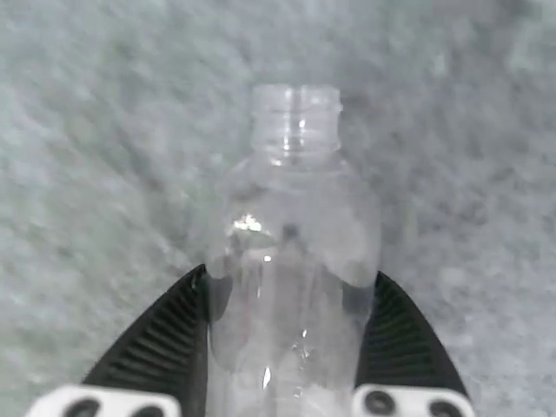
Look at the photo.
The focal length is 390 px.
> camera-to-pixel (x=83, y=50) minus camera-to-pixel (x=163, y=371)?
2.1 cm
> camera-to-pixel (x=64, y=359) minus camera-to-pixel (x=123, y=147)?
2.2 cm
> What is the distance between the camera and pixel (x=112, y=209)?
12.1 cm
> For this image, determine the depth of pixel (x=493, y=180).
12.6 cm
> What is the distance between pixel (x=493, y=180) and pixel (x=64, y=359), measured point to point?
15.7 cm
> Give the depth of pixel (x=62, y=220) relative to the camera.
12.1 cm
